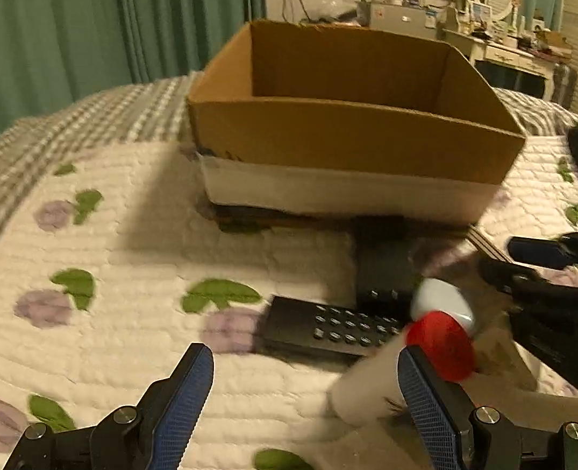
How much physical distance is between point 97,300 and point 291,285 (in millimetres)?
136

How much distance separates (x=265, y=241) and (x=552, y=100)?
97.56 inches

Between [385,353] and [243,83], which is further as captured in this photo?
[243,83]

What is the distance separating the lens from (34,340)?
0.153 m

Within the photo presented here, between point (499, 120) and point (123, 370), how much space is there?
30.7 centimetres

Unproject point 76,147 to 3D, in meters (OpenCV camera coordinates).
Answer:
(-0.245, -0.106, 0.317)

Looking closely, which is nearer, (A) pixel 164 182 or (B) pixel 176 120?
(A) pixel 164 182

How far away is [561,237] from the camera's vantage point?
15.6cm

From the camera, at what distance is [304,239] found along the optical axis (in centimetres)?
25.5

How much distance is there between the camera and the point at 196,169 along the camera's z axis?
0.296m

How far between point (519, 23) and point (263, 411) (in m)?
2.675

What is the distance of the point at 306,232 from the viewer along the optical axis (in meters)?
0.259

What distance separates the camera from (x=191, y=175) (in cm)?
29.0

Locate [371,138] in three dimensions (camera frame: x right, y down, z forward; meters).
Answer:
(0.047, -0.057, 0.182)

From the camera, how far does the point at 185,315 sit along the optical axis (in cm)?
19.7

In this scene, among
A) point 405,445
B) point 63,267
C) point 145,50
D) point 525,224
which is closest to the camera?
point 405,445

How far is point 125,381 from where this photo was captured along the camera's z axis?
0.512 ft

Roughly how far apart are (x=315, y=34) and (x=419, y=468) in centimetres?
36.0

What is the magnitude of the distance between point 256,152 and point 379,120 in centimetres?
7.5

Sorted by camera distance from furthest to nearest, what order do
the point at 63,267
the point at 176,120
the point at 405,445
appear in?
the point at 176,120, the point at 63,267, the point at 405,445

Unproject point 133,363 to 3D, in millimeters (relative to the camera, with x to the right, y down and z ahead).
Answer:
(-91, 72, 166)

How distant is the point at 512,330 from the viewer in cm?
12.4
